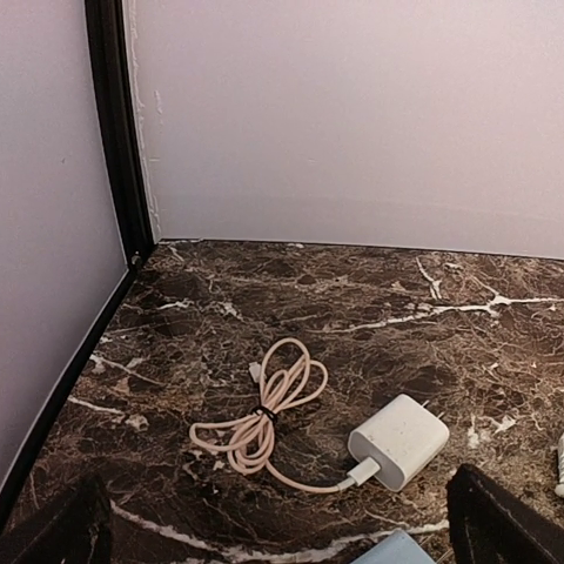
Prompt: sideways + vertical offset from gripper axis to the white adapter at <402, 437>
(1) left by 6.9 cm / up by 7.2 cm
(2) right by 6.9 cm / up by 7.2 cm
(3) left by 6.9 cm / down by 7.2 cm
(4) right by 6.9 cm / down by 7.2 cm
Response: (4) right by 6.9 cm / down by 7.2 cm

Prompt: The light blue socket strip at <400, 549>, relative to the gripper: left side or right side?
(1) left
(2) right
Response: (2) right

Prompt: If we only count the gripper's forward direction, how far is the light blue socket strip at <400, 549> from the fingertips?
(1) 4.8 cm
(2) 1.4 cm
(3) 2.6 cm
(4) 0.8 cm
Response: (3) 2.6 cm

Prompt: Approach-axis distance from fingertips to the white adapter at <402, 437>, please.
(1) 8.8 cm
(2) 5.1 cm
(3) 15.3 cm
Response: (1) 8.8 cm

